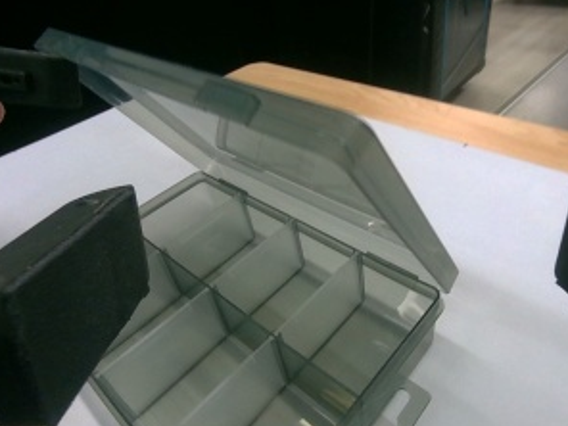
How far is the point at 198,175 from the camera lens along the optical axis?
1.004ft

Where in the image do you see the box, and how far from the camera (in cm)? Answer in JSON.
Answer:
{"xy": [271, 352], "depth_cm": 19.1}

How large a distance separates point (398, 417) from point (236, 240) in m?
0.164

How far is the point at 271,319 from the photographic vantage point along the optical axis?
0.810 feet

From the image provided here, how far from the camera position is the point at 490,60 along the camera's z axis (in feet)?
6.960

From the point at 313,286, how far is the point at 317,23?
3.842ft

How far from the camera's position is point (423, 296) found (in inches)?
7.63

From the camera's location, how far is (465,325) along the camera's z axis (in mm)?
220

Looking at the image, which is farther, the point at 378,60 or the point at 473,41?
the point at 473,41

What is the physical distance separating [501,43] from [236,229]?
256.8 centimetres

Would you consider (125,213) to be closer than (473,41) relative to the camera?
Yes

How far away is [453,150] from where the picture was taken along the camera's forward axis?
34.5cm

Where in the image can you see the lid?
[250,141]

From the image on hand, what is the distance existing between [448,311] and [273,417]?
0.109 meters

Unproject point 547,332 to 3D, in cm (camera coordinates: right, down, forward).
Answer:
(13.8, 6.3, 20.6)

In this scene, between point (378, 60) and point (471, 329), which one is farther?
point (378, 60)

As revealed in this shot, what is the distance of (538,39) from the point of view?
7.344 feet

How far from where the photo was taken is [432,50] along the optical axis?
4.672 feet

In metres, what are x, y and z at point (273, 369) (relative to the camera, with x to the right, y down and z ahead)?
(-0.005, 0.073, 0.198)
